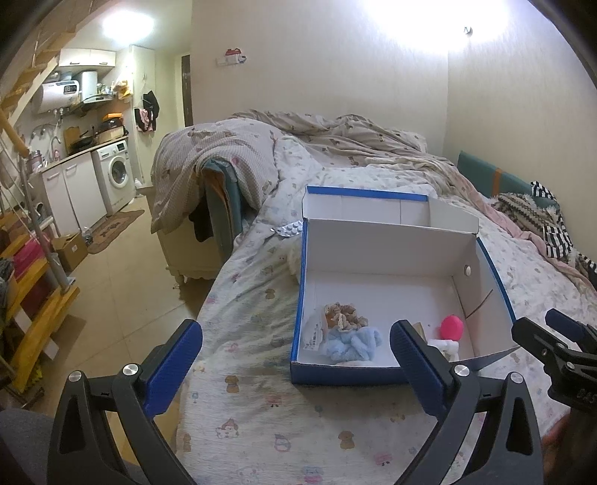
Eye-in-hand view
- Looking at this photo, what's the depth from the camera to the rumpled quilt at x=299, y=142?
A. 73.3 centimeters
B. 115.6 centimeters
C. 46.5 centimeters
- B
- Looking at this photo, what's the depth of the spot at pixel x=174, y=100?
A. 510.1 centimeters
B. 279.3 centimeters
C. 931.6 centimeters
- B
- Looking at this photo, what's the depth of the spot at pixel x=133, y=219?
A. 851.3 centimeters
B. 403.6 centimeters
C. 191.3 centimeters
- C
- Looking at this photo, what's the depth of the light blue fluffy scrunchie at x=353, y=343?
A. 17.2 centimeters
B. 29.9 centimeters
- B
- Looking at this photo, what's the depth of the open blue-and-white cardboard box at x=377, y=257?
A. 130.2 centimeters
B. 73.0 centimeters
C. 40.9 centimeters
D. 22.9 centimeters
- C
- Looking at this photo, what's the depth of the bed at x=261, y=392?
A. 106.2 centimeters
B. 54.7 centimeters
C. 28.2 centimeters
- C
